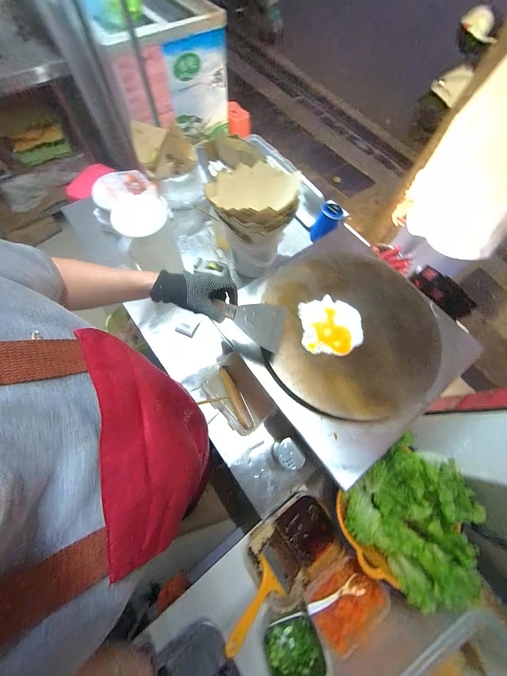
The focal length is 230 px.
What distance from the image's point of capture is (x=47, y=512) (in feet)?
0.553

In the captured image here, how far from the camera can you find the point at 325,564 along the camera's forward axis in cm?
51.2

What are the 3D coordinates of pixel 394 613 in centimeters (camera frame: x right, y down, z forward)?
(28.2, 55.1, 46.7)

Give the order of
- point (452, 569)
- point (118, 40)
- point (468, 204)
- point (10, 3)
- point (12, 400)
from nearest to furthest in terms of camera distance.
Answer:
point (12, 400), point (452, 569), point (468, 204), point (118, 40), point (10, 3)

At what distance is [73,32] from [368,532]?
88.25 inches

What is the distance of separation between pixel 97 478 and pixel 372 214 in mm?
2796

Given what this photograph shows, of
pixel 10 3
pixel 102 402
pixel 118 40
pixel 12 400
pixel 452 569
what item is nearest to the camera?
pixel 12 400

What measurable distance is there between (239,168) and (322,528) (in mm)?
908

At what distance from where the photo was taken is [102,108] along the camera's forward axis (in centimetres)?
140.7

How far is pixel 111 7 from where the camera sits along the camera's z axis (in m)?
1.010

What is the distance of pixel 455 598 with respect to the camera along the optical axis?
410 millimetres

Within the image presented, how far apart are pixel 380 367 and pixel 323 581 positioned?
18.33 inches

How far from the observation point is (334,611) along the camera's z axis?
1.647ft

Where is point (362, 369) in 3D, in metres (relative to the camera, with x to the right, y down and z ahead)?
(0.222, 0.064, 0.475)

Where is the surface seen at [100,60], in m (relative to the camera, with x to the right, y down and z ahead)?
(-0.733, -1.335, 1.122)

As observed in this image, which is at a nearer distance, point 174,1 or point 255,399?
point 255,399

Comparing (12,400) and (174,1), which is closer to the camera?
(12,400)

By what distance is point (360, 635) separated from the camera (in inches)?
18.19

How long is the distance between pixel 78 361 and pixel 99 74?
1.834m

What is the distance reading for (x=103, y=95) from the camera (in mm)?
1330

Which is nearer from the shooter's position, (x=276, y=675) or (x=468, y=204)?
(x=276, y=675)

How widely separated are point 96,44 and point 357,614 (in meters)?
2.212

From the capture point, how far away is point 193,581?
0.528 meters
